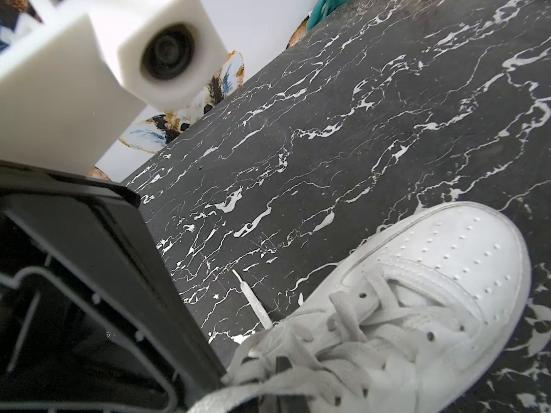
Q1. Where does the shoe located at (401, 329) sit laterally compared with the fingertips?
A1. 0.060 metres to the right to line up with the shoe located at (401, 329).

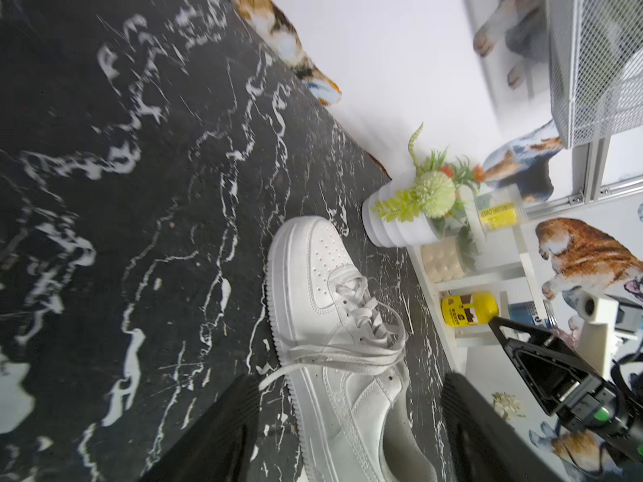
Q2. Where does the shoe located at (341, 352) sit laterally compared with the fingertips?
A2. 0.011 metres to the left to line up with the shoe located at (341, 352).

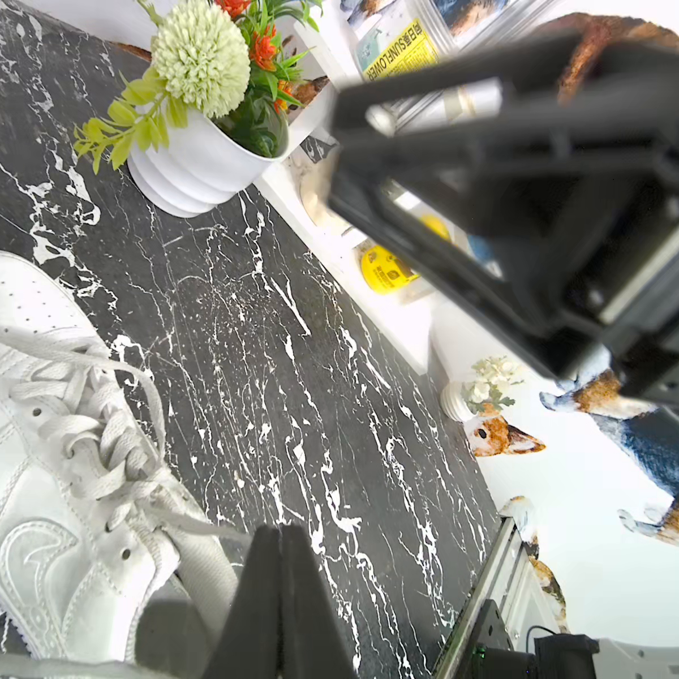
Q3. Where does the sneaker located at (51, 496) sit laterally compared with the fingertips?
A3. 0.105 metres to the left to line up with the sneaker located at (51, 496).

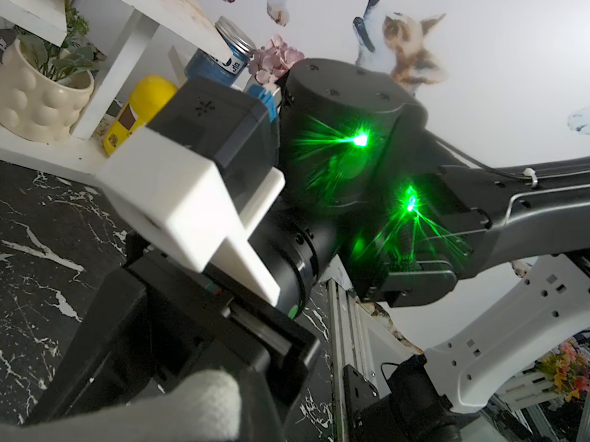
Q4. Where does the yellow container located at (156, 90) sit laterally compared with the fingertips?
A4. 0.108 metres to the left to line up with the yellow container located at (156, 90).

